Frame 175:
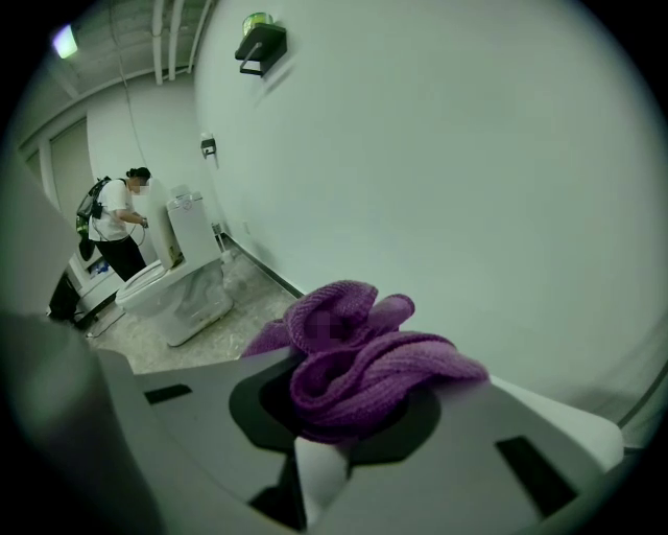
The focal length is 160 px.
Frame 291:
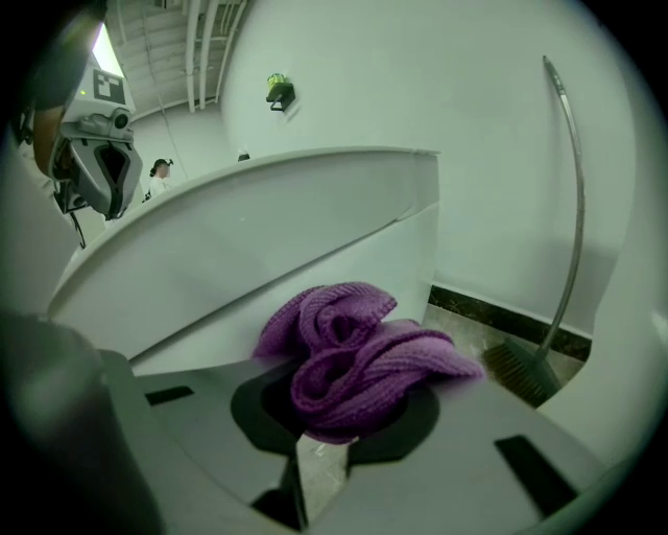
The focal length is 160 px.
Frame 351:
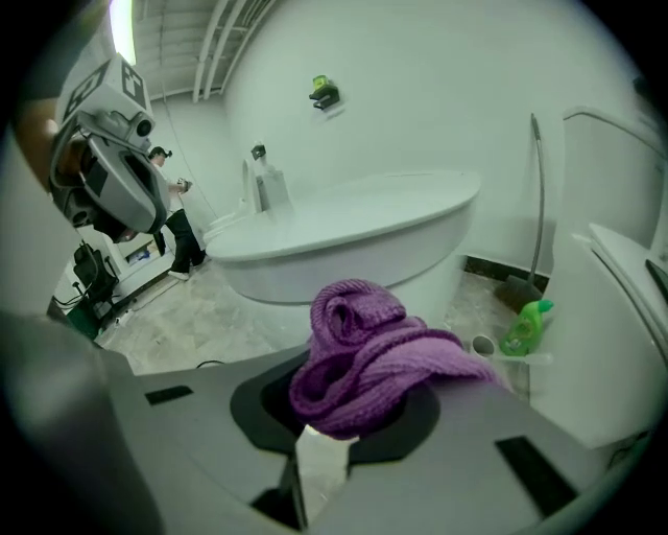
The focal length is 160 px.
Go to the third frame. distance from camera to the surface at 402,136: 634 mm
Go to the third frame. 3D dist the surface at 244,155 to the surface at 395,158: 2188 mm
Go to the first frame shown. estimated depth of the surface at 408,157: 229 mm
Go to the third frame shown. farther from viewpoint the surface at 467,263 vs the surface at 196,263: the surface at 196,263
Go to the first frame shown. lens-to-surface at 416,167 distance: 229 mm
